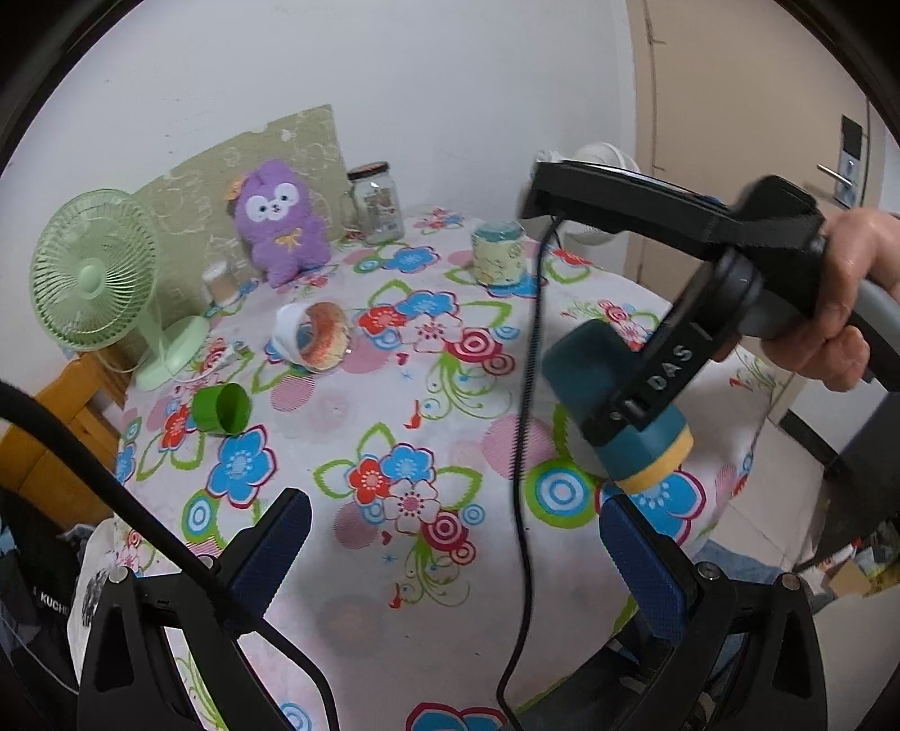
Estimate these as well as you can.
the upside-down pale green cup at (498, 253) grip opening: 6 cm.
